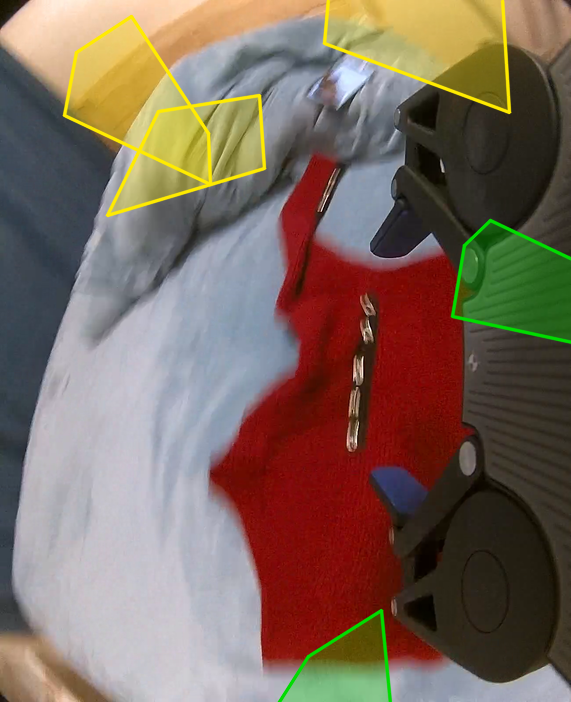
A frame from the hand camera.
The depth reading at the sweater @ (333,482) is 0.302 meters.
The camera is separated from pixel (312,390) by 0.357 meters.
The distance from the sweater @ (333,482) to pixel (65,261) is 1.213 meters.
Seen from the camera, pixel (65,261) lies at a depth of 0.966 meters.
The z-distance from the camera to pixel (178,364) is 0.538 meters.
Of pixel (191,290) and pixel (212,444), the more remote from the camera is pixel (191,290).
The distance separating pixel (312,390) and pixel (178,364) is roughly 0.285 meters.
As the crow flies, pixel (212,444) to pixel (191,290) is 0.328 meters.
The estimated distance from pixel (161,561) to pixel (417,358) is 0.438 meters.
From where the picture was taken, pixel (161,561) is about 0.378 meters away.
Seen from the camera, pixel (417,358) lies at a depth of 0.324 meters.
